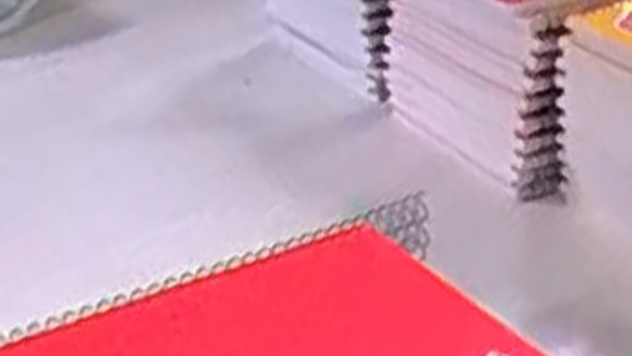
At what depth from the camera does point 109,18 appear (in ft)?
3.50

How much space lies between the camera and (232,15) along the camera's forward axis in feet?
3.68

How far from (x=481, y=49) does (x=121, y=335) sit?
0.38 metres

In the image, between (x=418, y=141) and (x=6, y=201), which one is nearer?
(x=418, y=141)

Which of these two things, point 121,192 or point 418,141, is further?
point 121,192

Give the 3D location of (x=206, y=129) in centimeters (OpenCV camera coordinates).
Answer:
(-8.0, -3.6, 99.5)

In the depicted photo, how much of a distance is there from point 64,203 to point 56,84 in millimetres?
138

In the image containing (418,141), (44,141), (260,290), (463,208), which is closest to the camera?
(260,290)

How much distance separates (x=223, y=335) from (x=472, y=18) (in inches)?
13.15

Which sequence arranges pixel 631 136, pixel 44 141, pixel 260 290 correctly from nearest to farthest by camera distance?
pixel 260 290 → pixel 631 136 → pixel 44 141

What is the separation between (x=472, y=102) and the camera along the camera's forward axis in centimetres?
82.9

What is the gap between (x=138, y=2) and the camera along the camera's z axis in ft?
3.58

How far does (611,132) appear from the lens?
0.72 metres

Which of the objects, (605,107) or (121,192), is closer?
(605,107)

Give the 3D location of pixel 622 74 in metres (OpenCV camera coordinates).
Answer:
(0.162, -0.055, 0.697)

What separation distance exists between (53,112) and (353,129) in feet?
0.77

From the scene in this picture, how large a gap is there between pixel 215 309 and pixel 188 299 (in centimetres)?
1.5

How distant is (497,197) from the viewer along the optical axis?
775 mm

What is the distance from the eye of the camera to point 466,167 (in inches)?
30.61

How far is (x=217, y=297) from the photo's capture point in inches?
19.73

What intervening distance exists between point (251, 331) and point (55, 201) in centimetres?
59.1

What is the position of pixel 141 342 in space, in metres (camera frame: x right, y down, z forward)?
(-0.064, 0.060, 0.501)

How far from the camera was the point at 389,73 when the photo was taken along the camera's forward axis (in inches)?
33.80
